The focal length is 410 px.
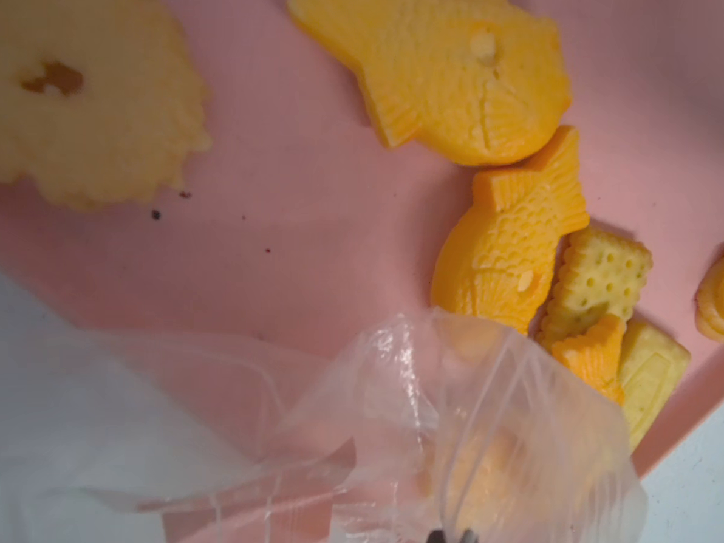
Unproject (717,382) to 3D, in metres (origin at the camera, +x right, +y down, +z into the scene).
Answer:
(0.156, 0.045, 0.155)

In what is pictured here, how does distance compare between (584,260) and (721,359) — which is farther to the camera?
(721,359)

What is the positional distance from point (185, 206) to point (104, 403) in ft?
0.158

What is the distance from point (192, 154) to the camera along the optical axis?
97 millimetres

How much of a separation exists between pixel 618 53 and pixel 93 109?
0.420 ft

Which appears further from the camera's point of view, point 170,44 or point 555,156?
point 555,156

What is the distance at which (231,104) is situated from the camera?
95mm

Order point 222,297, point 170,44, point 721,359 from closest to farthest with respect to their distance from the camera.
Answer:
1. point 170,44
2. point 222,297
3. point 721,359

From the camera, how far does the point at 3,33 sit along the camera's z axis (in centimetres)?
8.0

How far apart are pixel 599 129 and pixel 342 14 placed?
80mm

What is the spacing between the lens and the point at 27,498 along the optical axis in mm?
106

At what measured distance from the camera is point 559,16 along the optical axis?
0.106 meters

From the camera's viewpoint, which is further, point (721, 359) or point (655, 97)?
point (721, 359)

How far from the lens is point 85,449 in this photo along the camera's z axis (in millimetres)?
105

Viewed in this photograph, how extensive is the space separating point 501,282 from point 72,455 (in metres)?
0.113

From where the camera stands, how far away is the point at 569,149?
10.9 cm

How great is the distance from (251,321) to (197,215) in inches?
1.06

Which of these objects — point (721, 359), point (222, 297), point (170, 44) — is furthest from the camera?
point (721, 359)

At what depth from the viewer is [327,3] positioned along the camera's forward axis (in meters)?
0.089

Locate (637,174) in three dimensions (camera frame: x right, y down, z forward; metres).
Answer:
(0.090, -0.030, 0.123)

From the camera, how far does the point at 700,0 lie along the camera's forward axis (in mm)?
113

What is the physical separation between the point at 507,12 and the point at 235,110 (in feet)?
0.212

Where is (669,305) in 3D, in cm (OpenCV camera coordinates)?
(11.9, 1.2, 14.2)
